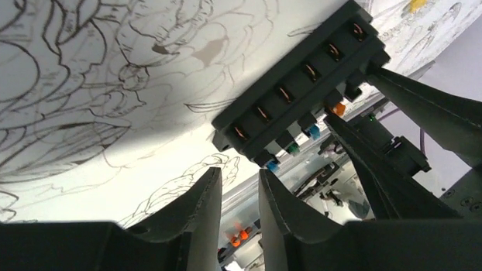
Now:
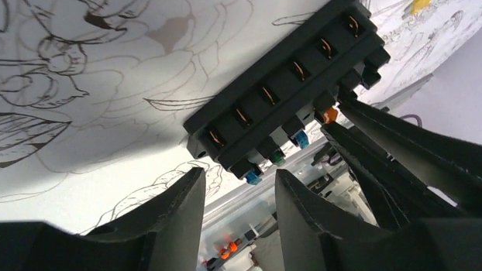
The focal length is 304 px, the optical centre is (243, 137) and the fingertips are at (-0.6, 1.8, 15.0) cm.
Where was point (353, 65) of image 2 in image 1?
[358, 66]
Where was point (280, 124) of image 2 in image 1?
[296, 119]
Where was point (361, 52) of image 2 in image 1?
[365, 54]
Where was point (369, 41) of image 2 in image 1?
[371, 44]
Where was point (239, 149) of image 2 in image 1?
[261, 142]
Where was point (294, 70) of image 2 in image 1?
[306, 72]
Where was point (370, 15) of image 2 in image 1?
[371, 19]
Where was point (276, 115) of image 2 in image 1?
[292, 112]
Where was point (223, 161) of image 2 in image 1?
[247, 153]
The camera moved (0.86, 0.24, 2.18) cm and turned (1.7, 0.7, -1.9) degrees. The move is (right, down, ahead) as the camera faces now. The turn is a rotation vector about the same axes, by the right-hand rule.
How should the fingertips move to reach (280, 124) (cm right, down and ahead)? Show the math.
In image 1: (296, 119)
Lens distortion: small, but the point shifts too little to triangulate reliably
Estimated depth: about 13.2 cm
Right of the camera = (x - centre x) * depth / focal length = (280 - 243) * 13.2 / 304 = 1.6 cm
Down from the camera = (y - centre y) * depth / focal length = (124 - 137) * 13.2 / 304 = -0.6 cm
Offset = (right, down, depth) - fingertips = (1.6, -0.6, 13.2) - (-0.6, 1.8, 15.0) = (2.2, -2.4, -1.8) cm
Between the fingers? no
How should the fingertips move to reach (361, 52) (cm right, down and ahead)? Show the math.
In image 1: (365, 54)
Lens distortion: small
Without the rotation = (365, 54) rotated by (-1.7, -0.7, 1.9) degrees = (362, 68)
Shift in y = 68 - 52 = 16 px
Pixels from centre = 68 - 137 = -69 px
Depth = (focal length * move down - pixels from centre * move ahead) / shift = (304 * 0.24 - (-69) * 2.18) / 16 = (72.96 - (-150.42)) / 16 = 223.38 / 16 = 14.0 cm
Right of the camera = (x - centre x) * depth / focal length = (361 - 243) * 14.0 / 304 = 5.4 cm
Down from the camera = (y - centre y) * depth / focal length = (52 - 137) * 14.0 / 304 = -3.9 cm
Offset = (right, down, depth) - fingertips = (5.4, -3.9, 14.0) - (-0.6, 1.8, 15.0) = (6.0, -5.7, -1.0) cm
Between the fingers? no
